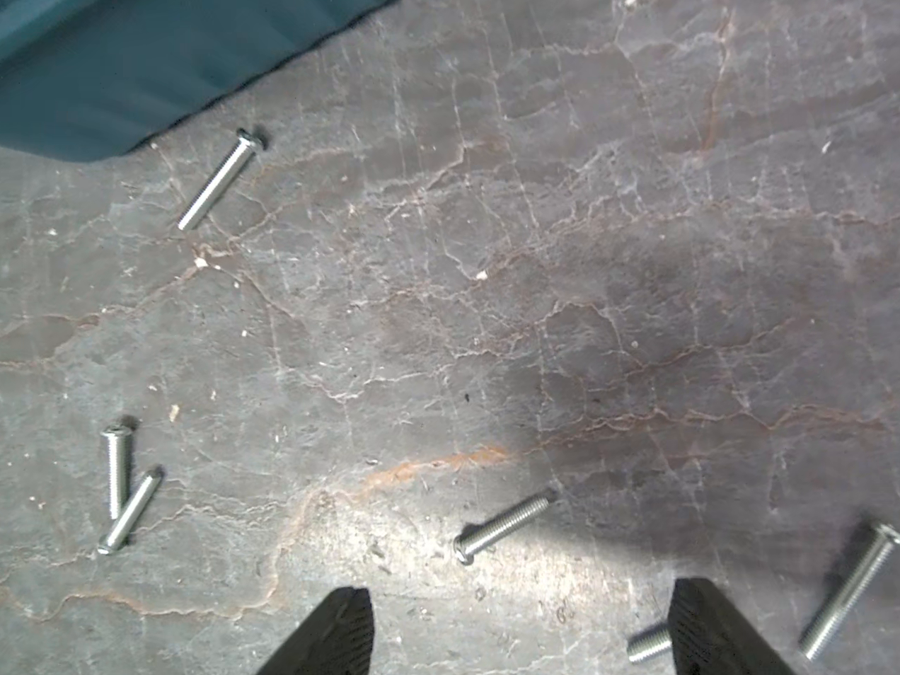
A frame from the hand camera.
Question for the scene: gripper goes 5cm ahead in its facing direction — is the screw located at (835, 611) still beyond it? Answer yes or no.
no
How would the gripper need to translate, in its own coordinates, for its tips to touch the teal storage box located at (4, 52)?
Go 12.8cm to the left, 9.7cm up and 7.1cm forward.
lateral delta fingertips to the screw located at (835, 611)
I'd say 9.1cm to the right.
